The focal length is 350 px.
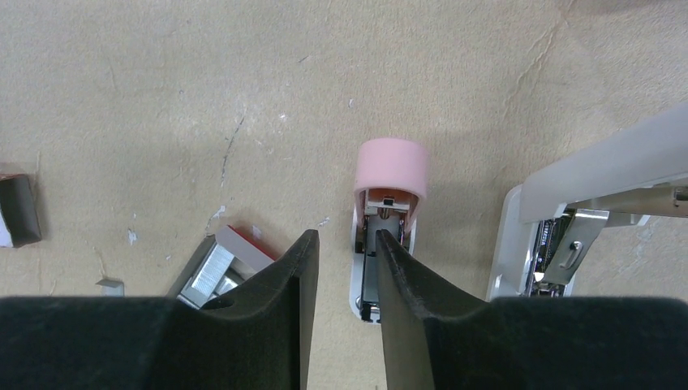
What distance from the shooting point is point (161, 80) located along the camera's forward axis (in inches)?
6.70

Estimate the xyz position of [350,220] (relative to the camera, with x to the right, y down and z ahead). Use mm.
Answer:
(0, 10, 176)

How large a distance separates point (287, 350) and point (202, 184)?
0.421 feet

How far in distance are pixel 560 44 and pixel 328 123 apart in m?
0.106

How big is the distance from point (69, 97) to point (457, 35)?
192 mm

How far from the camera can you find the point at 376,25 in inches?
6.10

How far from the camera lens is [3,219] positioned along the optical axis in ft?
0.584

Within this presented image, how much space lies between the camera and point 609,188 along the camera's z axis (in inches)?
3.52

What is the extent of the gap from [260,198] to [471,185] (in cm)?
10.3

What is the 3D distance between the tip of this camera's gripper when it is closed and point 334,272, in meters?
0.041

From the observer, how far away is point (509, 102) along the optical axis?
0.513ft

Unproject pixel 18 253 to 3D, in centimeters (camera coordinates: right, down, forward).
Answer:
(-19.2, 3.0, 20.1)

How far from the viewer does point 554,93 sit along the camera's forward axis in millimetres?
154

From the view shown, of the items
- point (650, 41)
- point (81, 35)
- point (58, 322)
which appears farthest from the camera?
point (81, 35)

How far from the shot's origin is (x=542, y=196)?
0.126 metres

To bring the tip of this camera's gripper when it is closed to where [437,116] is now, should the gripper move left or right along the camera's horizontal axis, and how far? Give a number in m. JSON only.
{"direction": "right", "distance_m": 0.041}

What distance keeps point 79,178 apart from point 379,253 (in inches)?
6.66

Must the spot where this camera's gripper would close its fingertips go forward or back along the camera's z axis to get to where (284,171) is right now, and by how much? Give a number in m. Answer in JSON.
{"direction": "forward", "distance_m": 0.024}

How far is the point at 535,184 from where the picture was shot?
13.3cm

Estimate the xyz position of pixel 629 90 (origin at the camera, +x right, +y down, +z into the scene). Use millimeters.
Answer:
(120, -48, 150)

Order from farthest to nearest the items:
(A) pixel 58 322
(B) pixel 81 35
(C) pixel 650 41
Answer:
(B) pixel 81 35 → (C) pixel 650 41 → (A) pixel 58 322

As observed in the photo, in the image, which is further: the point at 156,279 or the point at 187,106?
the point at 156,279

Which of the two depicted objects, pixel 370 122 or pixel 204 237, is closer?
pixel 370 122

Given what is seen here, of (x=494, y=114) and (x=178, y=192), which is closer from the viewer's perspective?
(x=494, y=114)

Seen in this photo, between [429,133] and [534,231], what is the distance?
0.061 metres

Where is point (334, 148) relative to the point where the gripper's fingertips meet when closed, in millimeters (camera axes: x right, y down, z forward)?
(-6, -40, 19)

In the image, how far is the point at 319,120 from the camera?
0.167m
